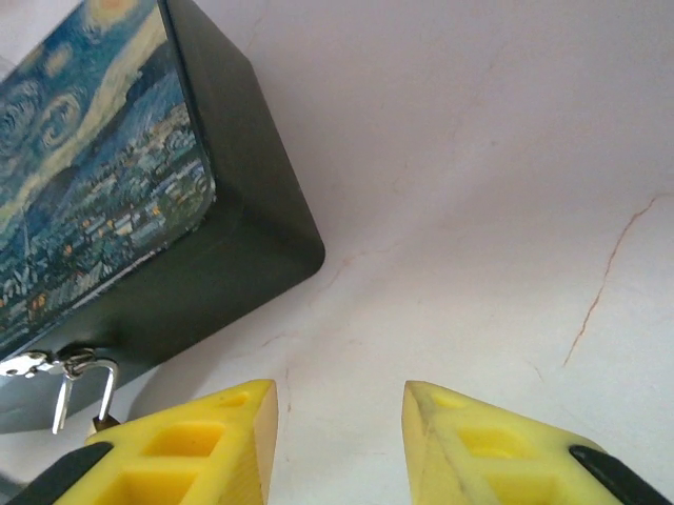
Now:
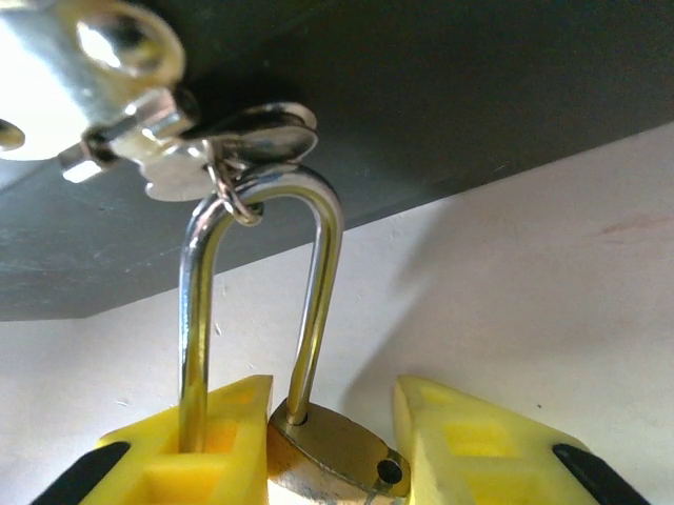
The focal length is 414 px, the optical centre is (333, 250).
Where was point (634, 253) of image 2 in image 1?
[238, 367]
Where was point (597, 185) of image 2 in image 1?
[232, 340]
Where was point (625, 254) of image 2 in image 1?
[236, 367]
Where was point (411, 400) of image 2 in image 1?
on the gripper
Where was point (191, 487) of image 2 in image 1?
on the gripper
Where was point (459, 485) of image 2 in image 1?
on the gripper
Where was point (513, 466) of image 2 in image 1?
on the gripper
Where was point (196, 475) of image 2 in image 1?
on the gripper
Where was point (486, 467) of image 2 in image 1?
on the gripper
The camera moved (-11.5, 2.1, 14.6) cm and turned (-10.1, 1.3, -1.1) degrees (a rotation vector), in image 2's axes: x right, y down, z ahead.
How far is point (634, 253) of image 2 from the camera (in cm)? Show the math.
In image 1: (238, 367)
Lens distortion: small
Without the rotation = (238, 367) rotated by (10.1, -1.3, 1.1) degrees = (230, 290)
Parallax in x = 230 − 634 = -404 px
Pixels from centre = 230 − 333 = -103 px
Depth = (focal length × move right − pixels from centre × move ahead) / parallax = (414 × (-11.5) − (-103) × 14.6) / (-404) = (-4761 − (-1503.8)) / (-404) = -3257.2 / (-404) = 8.1 cm
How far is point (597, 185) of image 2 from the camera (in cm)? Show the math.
In image 1: (232, 340)
Lens distortion: small
Without the rotation = (232, 340) rotated by (10.1, -1.3, 1.1) degrees = (223, 264)
Parallax in x = 223 − 597 = -374 px
Pixels from centre = 223 − 333 = -110 px
Depth = (focal length × move right − pixels from centre × move ahead) / parallax = (414 × (-11.5) − (-110) × 14.6) / (-374) = (-4761 − (-1606)) / (-374) = -3155 / (-374) = 8.4 cm
